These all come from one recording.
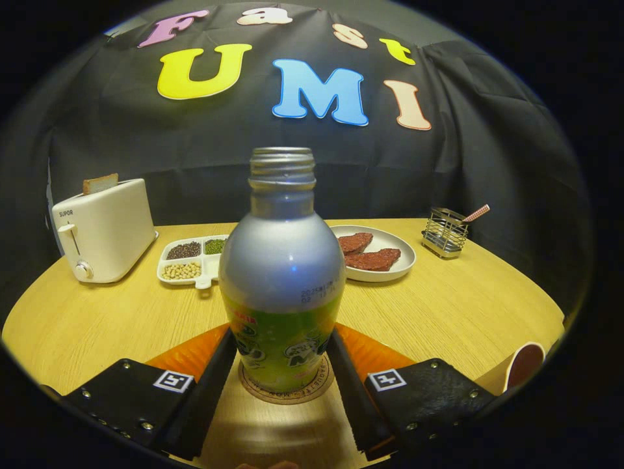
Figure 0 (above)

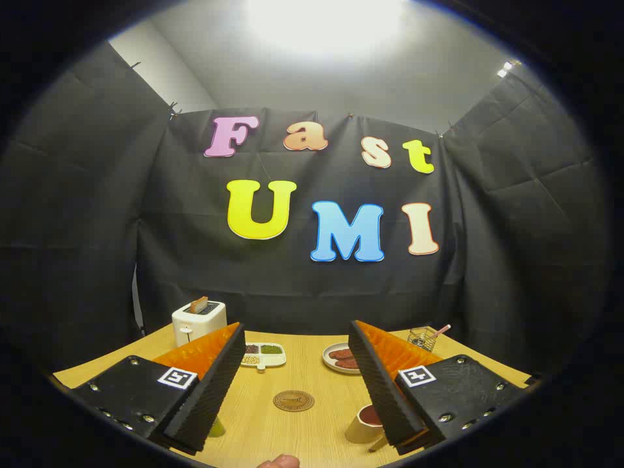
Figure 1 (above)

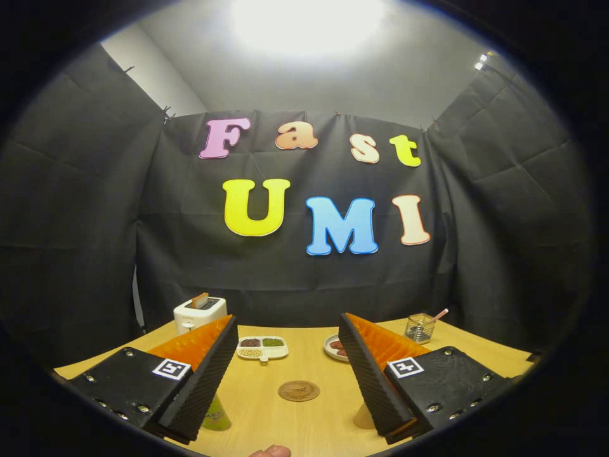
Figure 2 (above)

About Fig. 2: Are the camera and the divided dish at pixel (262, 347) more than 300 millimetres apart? Yes
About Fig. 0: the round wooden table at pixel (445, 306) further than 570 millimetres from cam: No
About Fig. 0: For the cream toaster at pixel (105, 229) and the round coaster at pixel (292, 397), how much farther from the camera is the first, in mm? 70 millimetres
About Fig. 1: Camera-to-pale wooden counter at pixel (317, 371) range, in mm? 476 millimetres
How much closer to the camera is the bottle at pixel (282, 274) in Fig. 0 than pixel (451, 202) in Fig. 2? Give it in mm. 891 millimetres
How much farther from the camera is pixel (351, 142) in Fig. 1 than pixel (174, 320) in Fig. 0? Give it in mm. 798 millimetres
